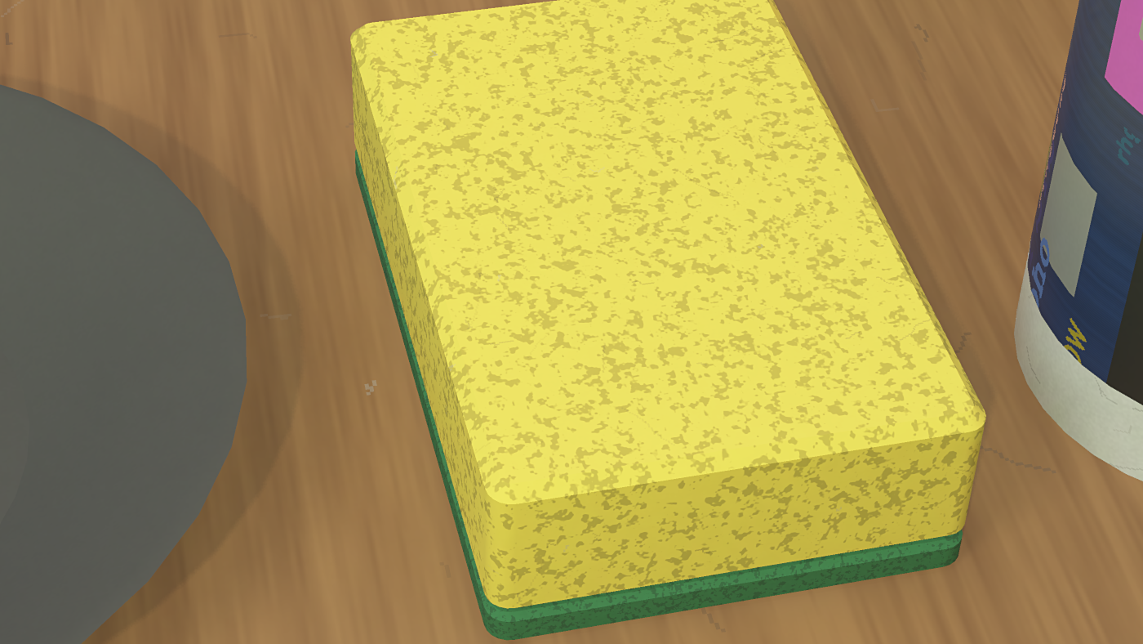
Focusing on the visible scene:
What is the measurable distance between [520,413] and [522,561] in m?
0.021

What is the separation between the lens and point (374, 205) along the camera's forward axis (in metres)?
0.417

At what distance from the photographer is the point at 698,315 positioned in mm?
367

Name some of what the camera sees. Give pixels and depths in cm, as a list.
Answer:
- sponge [652, 312]: 36.7 cm

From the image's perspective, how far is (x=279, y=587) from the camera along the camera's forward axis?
14.47 inches

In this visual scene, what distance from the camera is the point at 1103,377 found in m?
0.382

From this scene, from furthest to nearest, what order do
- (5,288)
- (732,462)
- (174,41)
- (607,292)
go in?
1. (174,41)
2. (5,288)
3. (607,292)
4. (732,462)

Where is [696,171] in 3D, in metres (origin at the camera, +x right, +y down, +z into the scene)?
(0.020, -0.024, 0.391)

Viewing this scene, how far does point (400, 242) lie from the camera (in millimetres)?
392

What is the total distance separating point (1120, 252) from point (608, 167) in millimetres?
80

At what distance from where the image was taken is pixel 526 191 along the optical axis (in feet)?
1.267

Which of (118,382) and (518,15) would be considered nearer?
(118,382)

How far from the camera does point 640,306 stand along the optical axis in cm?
36.8

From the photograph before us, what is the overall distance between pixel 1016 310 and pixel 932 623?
0.072m

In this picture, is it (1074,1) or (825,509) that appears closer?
(825,509)

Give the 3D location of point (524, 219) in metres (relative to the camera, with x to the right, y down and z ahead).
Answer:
(-0.007, -0.016, 0.381)

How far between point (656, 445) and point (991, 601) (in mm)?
60

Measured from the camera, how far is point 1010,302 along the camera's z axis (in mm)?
418
